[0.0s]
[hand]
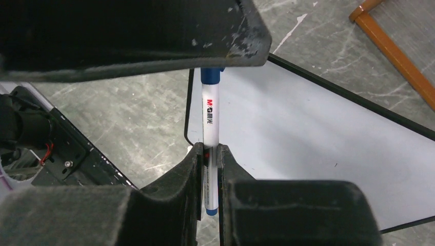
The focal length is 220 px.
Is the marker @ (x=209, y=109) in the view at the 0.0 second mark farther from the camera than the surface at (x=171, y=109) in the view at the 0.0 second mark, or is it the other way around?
surface at (x=171, y=109) in the view at the 0.0 second mark

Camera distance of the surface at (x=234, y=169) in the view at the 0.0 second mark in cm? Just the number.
9.9

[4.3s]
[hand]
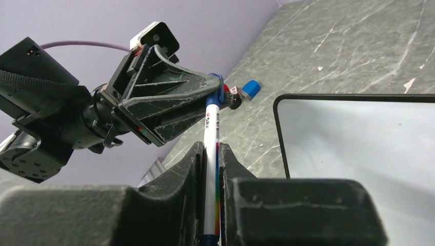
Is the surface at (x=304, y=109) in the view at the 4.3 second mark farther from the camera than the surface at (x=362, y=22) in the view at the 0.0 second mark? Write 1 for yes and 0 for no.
0

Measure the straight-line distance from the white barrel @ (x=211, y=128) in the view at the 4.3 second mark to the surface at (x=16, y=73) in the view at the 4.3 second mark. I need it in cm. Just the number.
18.2

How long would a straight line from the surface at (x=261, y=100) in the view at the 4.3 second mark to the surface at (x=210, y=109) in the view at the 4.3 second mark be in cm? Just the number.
43.0

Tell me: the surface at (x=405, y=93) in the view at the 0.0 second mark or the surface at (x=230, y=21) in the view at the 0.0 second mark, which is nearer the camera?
surface at (x=230, y=21) in the view at the 0.0 second mark

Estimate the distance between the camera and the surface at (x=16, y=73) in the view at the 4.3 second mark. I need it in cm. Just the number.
19.1

